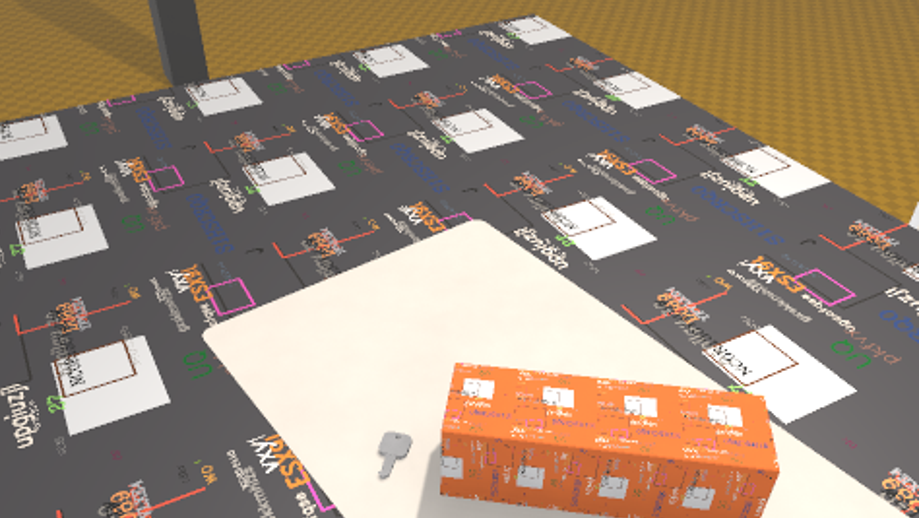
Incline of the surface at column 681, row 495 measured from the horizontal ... 90 degrees
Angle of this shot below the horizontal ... 35 degrees
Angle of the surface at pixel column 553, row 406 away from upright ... 90 degrees
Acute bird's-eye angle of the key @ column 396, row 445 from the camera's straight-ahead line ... 13 degrees
